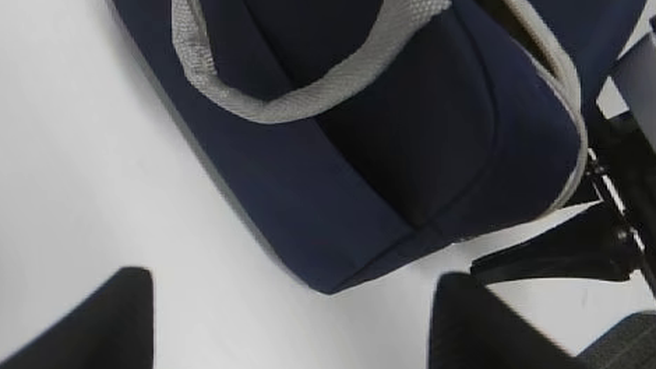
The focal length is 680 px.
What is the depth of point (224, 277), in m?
0.398
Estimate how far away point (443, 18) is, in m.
0.233
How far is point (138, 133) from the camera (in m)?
0.418
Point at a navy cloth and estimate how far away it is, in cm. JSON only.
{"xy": [458, 146], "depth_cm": 25.9}
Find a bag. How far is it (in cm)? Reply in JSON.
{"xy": [384, 31], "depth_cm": 24.6}
